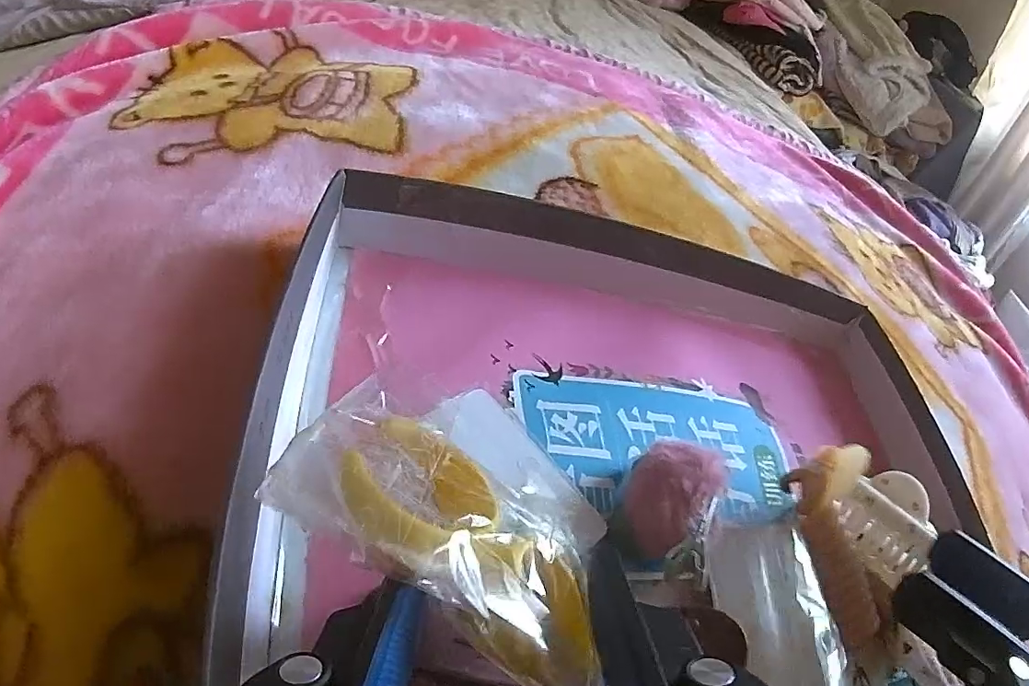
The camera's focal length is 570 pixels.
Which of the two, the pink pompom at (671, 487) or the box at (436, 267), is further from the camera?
box
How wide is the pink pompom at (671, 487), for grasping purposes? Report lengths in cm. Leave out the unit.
3.6
